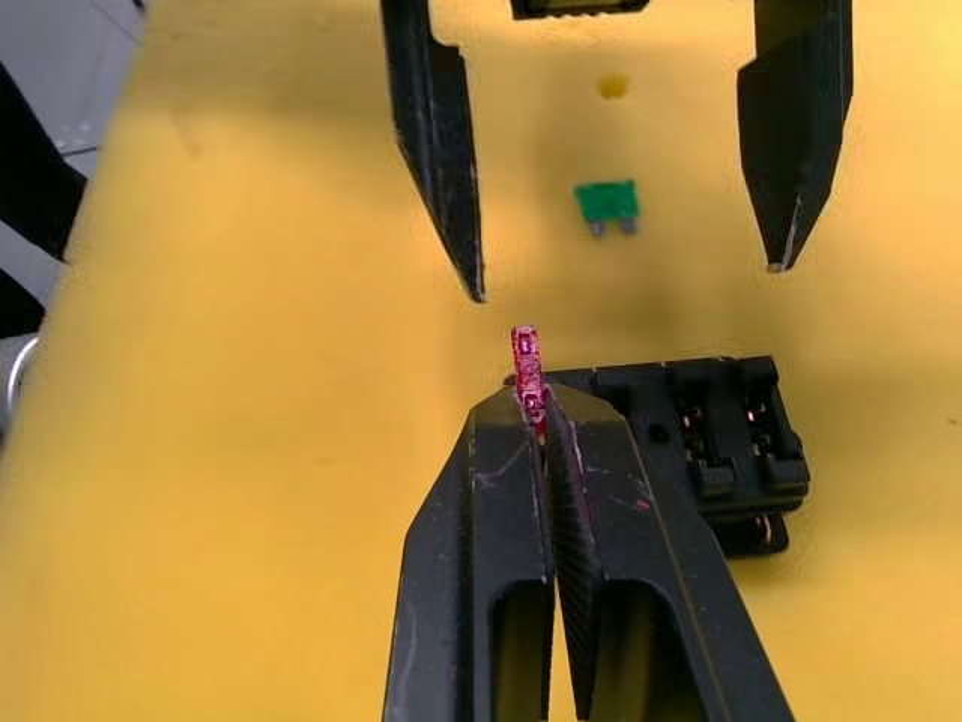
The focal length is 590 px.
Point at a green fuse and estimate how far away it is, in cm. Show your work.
Pixel: (606, 202)
Edges: (582, 211), (637, 206)
Size in the image = sqrt((637 - 582)^2 + (211 - 206)^2) = 55 px
Physical size ≈ 1.8 cm
Distance from the camera = focal length * physical size / size in the image = 590 * 1.8 / 55 = 19.3 cm
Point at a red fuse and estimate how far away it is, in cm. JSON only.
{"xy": [529, 382], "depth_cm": 10.5}
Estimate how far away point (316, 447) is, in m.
0.157
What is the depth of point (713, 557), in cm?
6.3
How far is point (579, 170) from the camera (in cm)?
19.4
